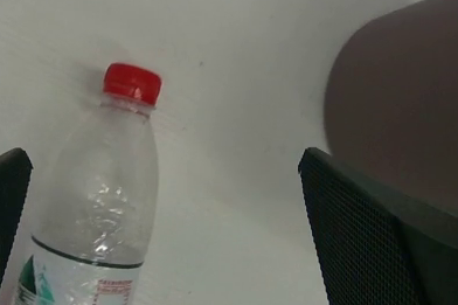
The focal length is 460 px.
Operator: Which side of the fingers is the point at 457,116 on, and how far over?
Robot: 0.142 meters to the right, approximately.
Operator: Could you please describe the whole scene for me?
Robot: A clear plastic bottle with a red cap and a printed label lies on a pale surface on the left. A brownish, rounded object is partly visible at the upper right. Dark gripper fingers show at the left edge and lower right.
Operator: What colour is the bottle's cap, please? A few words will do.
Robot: Bright red
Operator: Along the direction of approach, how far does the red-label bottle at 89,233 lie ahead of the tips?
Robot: About 0.024 meters, forward only.
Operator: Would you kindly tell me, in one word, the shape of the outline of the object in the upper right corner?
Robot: Curved
